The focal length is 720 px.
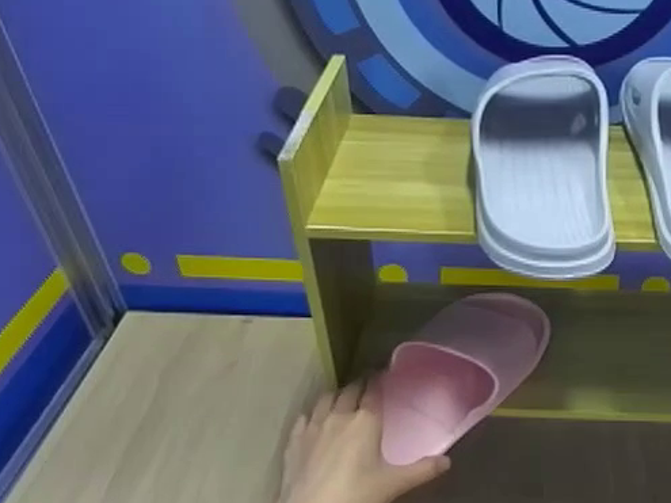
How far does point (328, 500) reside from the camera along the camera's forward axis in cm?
45.1

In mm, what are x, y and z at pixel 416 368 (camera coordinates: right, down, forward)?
(63, 95, 580)

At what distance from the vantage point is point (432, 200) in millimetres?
487

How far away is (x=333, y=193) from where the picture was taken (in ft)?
1.672

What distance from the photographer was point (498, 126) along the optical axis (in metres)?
0.536

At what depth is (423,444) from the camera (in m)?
0.527

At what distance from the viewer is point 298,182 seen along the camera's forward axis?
477mm

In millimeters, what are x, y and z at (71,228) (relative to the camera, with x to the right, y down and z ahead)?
(-291, -25, 935)

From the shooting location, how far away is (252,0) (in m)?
0.722

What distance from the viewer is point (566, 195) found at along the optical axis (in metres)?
0.446

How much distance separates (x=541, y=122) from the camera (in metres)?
0.531
